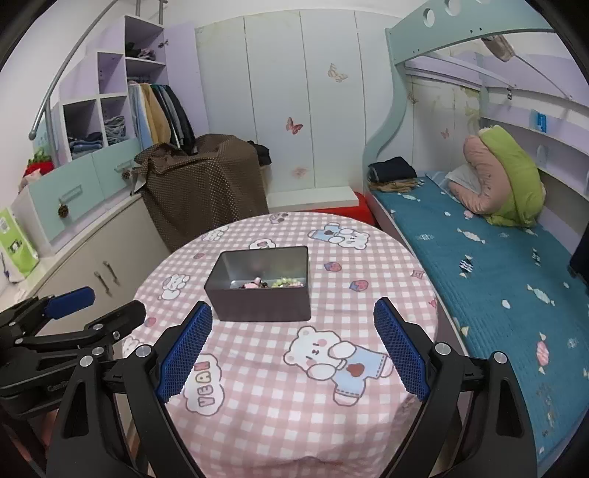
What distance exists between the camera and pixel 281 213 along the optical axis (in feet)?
2.04

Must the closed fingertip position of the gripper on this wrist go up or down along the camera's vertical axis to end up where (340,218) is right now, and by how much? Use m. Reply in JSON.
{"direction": "up", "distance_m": 0.103}

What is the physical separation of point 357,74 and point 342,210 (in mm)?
1018

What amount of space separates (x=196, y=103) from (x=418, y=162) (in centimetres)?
176.5

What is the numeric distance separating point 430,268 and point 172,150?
1.47 metres

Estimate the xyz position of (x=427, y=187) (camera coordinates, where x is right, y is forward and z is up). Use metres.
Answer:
(0.994, 1.418, 0.419)

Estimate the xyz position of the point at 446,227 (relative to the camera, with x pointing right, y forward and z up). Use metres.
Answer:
(0.795, 0.972, 0.090)

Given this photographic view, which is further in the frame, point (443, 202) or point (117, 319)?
point (443, 202)

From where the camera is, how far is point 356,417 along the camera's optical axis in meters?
0.18

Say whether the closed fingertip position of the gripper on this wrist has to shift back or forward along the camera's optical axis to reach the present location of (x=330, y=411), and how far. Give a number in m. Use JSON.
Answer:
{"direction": "forward", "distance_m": 0.066}

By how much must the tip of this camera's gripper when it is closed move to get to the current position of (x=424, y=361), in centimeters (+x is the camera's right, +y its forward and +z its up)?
(4.7, -6.5, -0.6)

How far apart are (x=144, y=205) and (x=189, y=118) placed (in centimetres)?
81.4

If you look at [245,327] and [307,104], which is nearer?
[245,327]

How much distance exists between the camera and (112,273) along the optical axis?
718mm

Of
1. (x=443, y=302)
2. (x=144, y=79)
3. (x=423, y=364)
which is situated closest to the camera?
(x=423, y=364)

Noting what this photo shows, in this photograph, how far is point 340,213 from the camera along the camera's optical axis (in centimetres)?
143.7

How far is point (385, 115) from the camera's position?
1.38m

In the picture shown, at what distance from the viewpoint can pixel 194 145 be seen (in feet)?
4.66

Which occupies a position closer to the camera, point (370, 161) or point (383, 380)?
point (383, 380)

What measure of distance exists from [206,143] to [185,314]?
133.2 cm

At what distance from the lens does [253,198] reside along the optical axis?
4.112 ft

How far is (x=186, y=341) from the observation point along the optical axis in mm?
82

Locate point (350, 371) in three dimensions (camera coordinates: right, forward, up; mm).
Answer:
(70, 233, -151)

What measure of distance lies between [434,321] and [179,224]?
114.5cm

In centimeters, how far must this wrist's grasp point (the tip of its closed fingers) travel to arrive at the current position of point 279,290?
15.5

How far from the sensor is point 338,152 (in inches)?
62.02

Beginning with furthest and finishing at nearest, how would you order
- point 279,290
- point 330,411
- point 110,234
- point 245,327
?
point 110,234 → point 245,327 → point 279,290 → point 330,411
